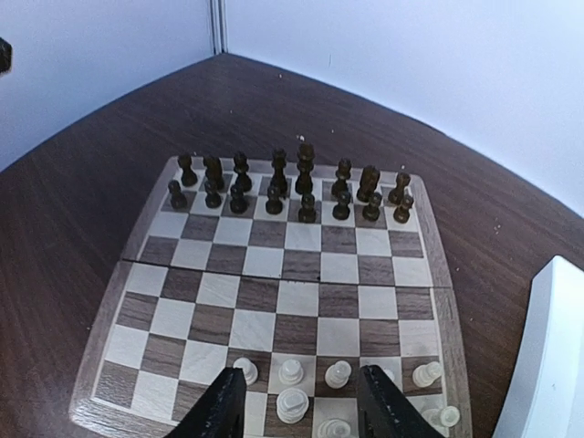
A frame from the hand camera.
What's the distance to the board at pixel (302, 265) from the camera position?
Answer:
~24.6 centimetres
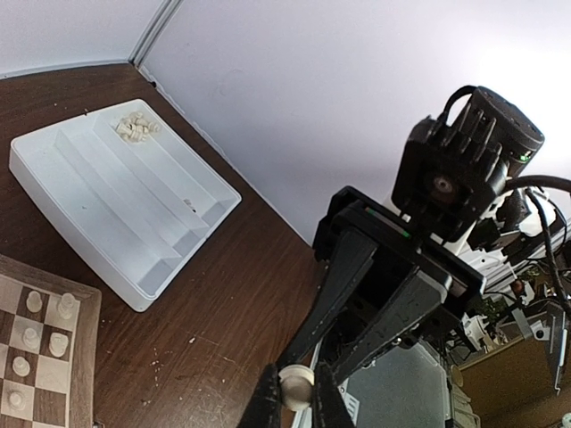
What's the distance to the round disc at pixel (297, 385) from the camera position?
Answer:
~9.3 centimetres
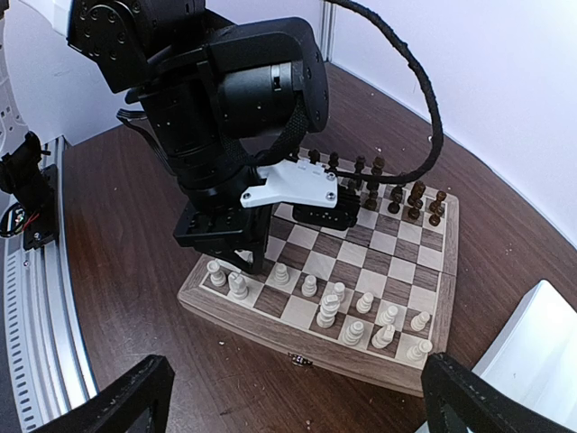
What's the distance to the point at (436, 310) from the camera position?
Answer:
~29.9 centimetres
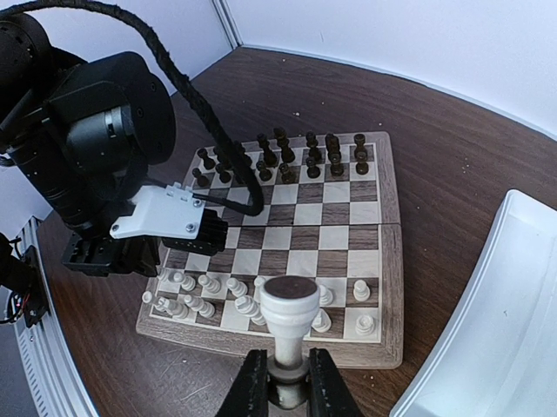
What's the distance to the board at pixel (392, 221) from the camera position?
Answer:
~29.3 centimetres
